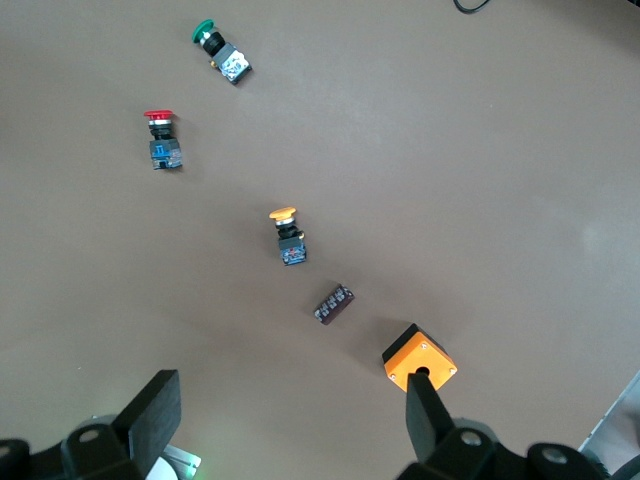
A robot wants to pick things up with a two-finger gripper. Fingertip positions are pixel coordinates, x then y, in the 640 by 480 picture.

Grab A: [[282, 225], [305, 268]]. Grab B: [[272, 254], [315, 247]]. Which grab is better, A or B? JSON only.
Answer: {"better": "B", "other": "finger_hits_object"}

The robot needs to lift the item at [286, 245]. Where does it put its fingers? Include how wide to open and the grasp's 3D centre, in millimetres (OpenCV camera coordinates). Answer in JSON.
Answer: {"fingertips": [[272, 239], [309, 230]], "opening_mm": 57, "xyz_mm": [-47, -10, 579]}

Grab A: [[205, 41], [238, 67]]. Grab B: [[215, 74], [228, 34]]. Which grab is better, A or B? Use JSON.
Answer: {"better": "B", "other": "too_narrow"}

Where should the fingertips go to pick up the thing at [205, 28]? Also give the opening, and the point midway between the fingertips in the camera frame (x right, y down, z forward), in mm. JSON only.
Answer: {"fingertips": [[207, 71], [237, 39]], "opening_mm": 60, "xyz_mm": [-137, -255, 527]}

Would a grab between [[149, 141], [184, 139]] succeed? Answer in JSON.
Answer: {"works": true}

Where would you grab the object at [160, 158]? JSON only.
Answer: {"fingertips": [[160, 108], [169, 172]]}

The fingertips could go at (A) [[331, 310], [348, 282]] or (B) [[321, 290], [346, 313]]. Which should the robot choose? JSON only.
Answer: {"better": "B", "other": "finger_hits_object"}

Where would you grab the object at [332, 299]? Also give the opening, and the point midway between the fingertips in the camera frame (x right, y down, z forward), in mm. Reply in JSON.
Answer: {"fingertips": [[322, 292], [345, 312]], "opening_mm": 49, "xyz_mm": [18, 94, 601]}

